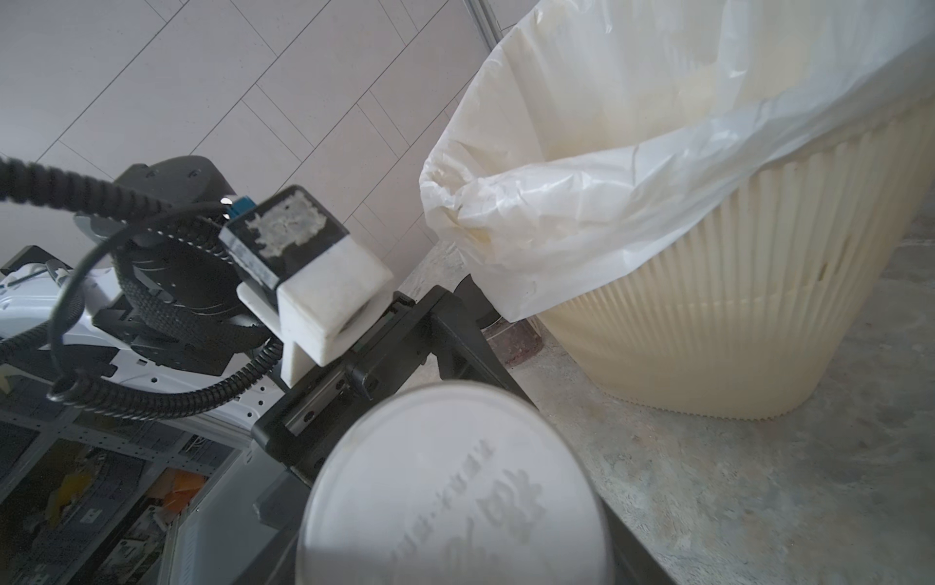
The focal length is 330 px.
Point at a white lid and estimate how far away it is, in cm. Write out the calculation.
Location: (453, 494)
Endpoints: (315, 483), (588, 483)
Apparent size = 588 - 315 = 273 px
Real size: about 5.9 cm
Distance from the camera = focal length * real size / apparent size = 330 * 5.9 / 273 = 7.1 cm
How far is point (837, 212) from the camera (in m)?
0.12
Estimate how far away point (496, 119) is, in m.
0.27
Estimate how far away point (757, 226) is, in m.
0.13
